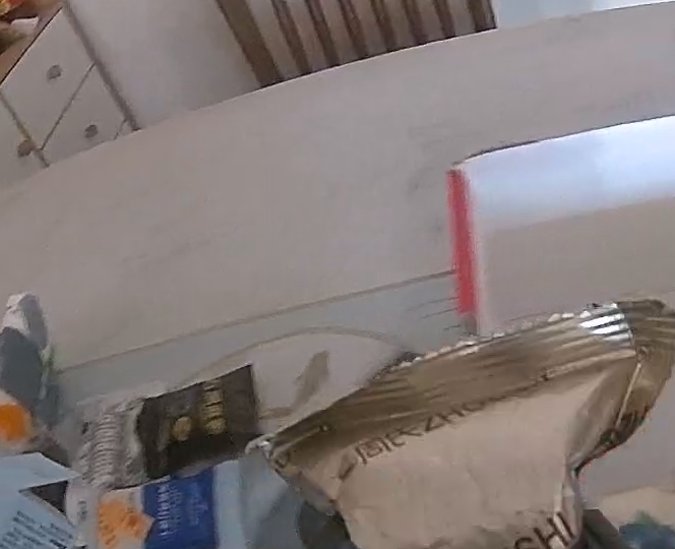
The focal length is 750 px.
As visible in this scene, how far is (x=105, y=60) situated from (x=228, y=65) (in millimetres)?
247

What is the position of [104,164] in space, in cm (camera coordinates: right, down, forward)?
(-23.6, -11.2, 73.3)

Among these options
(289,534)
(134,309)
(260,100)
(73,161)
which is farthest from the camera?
(73,161)

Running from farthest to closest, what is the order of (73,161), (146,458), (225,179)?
(73,161) → (225,179) → (146,458)

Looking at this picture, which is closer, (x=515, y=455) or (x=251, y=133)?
(x=515, y=455)

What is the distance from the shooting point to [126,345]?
0.52m

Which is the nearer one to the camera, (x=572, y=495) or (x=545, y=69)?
(x=572, y=495)

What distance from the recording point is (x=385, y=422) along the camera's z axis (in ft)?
0.45

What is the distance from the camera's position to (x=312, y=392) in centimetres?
42.4

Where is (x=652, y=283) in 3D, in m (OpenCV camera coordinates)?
(0.165, 0.003, 0.375)

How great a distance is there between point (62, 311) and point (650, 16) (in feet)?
1.77

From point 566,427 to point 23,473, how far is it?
197 mm

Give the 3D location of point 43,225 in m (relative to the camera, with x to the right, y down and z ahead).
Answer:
(-0.287, -0.052, 0.698)

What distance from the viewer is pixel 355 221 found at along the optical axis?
519 millimetres

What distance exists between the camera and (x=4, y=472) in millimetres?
240

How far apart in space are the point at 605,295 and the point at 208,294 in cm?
26.9

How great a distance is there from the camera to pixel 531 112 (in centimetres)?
53.6

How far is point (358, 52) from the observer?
4.324 ft

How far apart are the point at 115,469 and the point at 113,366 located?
0.10 metres

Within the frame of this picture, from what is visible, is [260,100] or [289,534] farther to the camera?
[260,100]

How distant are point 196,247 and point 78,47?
0.93m

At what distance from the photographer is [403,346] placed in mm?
423

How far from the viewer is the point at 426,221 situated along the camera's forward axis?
490 mm
